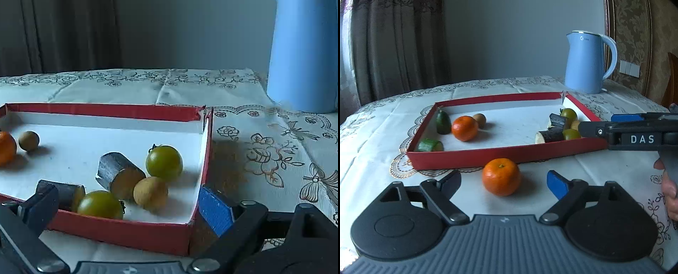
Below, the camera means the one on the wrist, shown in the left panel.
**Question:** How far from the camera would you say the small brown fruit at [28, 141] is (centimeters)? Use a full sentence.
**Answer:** The small brown fruit at [28, 141] appears at a camera distance of 29.3 cm.

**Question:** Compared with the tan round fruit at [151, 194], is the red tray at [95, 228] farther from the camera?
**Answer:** no

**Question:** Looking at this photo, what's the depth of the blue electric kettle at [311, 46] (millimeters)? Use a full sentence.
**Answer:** Relative to the camera, the blue electric kettle at [311, 46] sits at a depth of 374 mm.

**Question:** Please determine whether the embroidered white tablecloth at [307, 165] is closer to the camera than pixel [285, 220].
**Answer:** no

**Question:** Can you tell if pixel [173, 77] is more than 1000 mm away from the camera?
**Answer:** no

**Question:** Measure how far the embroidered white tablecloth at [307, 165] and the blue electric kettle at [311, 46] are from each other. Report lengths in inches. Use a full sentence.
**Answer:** The vector from the embroidered white tablecloth at [307, 165] to the blue electric kettle at [311, 46] has a length of 8.7 in.

